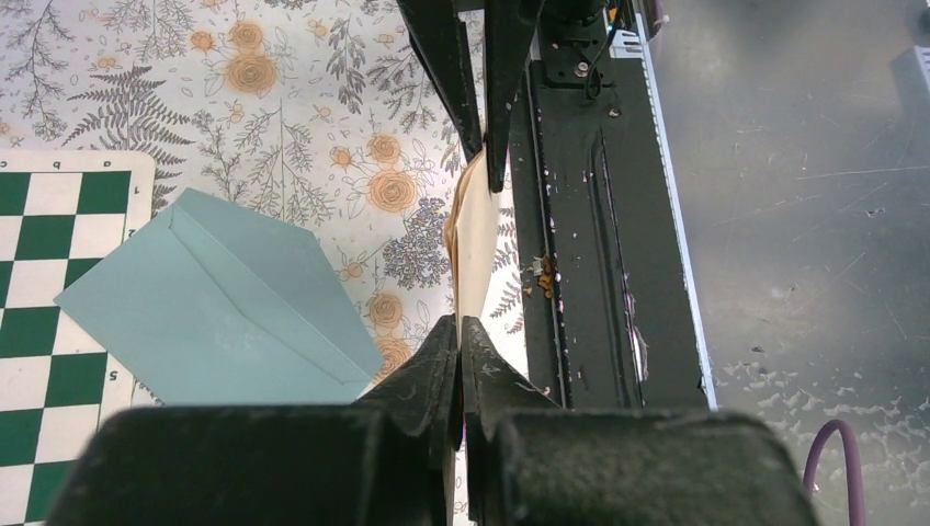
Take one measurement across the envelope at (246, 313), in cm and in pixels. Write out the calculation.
Physical span: about 16.0 cm
Endpoints: (153, 391), (321, 252)
Span in pixels = sqrt((321 - 153)^2 + (391 - 252)^2) = 218 px
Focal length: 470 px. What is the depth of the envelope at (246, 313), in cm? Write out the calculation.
Distance from the camera = focal length * physical span / span in pixels = 470 * 16.0 / 218 = 34.5 cm
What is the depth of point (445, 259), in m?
0.405
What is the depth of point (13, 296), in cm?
35.1
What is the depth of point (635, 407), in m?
0.391
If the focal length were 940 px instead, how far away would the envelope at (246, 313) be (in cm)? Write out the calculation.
Distance from the camera = focal length * physical span / span in pixels = 940 * 16.0 / 218 = 69.0 cm
